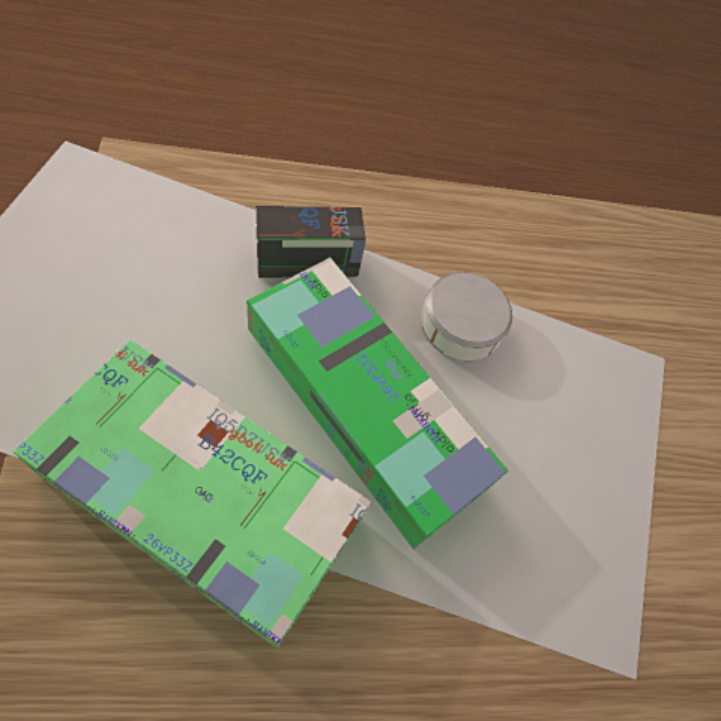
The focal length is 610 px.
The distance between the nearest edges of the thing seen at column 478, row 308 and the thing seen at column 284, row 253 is 72 mm.
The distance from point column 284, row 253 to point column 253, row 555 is 274 mm.
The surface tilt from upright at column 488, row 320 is 90 deg.
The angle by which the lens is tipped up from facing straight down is 29 deg.
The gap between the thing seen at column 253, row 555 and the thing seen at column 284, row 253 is 139 mm.
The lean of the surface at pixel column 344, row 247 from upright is 2 deg.
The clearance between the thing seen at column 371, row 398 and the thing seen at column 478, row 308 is 47 mm.
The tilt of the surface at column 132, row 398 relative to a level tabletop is 0 deg.
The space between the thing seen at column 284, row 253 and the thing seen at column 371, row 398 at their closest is 13 mm.
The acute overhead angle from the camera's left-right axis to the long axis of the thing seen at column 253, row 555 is 33 deg.
